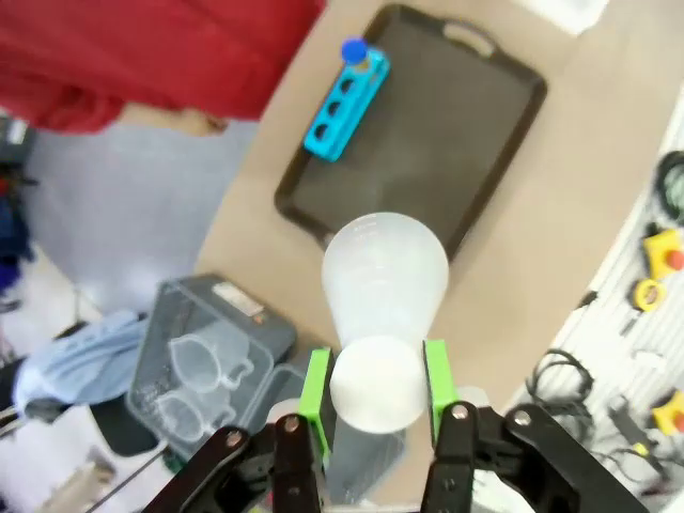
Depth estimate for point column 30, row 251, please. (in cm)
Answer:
211.8cm
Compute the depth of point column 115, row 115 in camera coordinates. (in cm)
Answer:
54.4cm
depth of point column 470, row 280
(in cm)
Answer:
57.6cm
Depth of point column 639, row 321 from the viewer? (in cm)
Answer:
63.0cm
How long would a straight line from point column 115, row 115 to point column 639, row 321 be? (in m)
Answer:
1.061m
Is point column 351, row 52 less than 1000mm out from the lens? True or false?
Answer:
true
